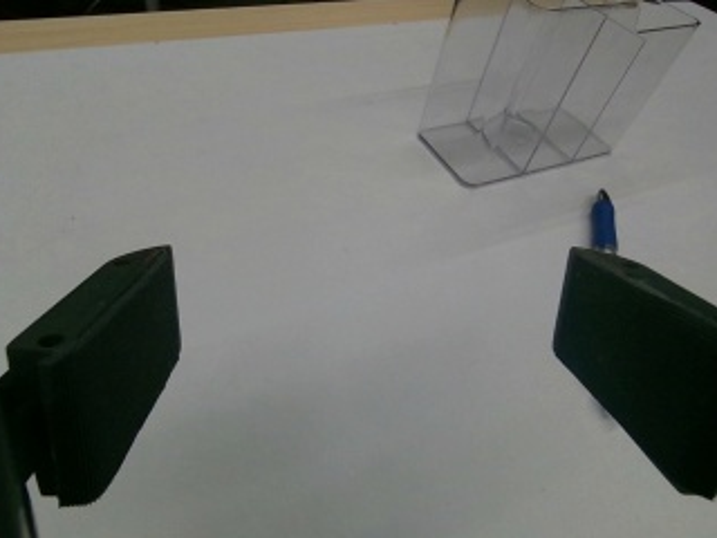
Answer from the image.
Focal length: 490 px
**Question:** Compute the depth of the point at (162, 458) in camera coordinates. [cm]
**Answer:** That's 16.3 cm.

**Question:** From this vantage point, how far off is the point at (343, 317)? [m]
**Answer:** Looks like 0.213 m.

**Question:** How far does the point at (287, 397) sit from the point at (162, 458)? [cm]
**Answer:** Approximately 4.8 cm.

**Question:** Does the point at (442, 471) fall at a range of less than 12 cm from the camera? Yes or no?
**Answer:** no

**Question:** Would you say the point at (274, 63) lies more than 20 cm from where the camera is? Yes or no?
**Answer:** yes

